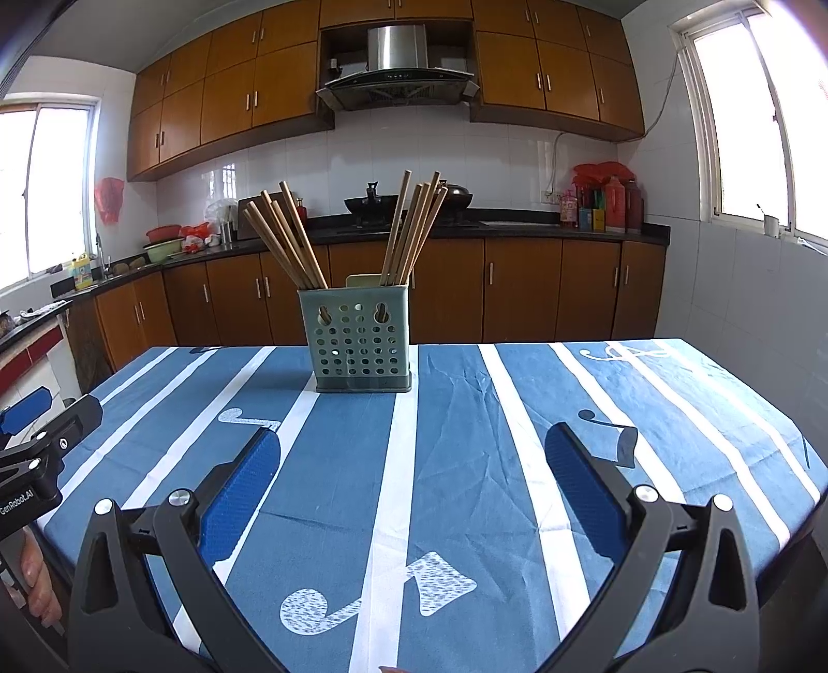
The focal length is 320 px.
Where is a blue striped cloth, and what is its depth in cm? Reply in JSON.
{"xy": [412, 533], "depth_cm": 21.5}
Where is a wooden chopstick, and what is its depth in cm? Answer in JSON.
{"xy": [314, 269], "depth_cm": 34.5}
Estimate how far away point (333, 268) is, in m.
1.518
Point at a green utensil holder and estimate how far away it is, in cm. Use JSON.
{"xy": [357, 323], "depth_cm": 37.9}
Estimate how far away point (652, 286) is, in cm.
149.7
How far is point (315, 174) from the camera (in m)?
1.856
